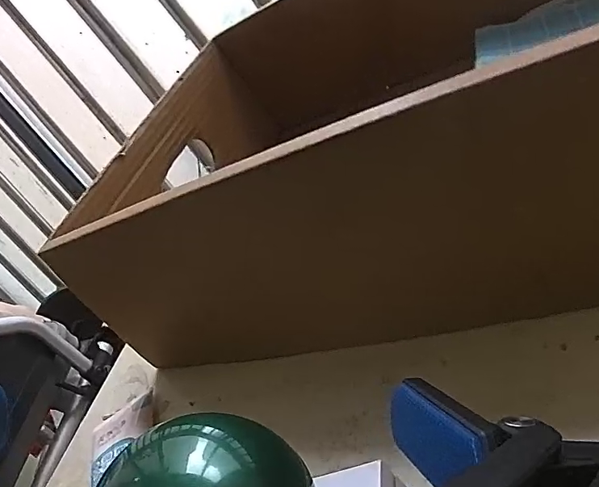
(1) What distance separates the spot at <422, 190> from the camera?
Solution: Around 8.7 in.
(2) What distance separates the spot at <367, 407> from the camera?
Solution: Around 10.7 in.
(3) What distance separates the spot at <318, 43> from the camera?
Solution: Around 19.3 in.
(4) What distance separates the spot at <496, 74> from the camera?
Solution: Around 7.1 in.
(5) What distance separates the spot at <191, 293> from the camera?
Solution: Around 12.3 in.
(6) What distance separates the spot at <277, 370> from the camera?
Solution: Around 12.9 in.
